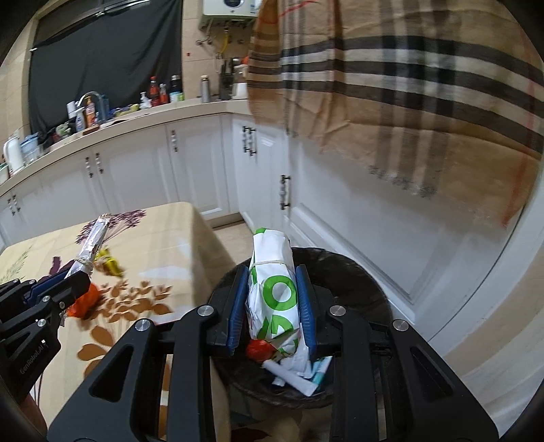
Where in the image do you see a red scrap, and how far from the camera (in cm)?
(258,350), 28.1 cm
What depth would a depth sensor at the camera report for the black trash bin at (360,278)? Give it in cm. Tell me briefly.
Estimated at 32.0 cm.
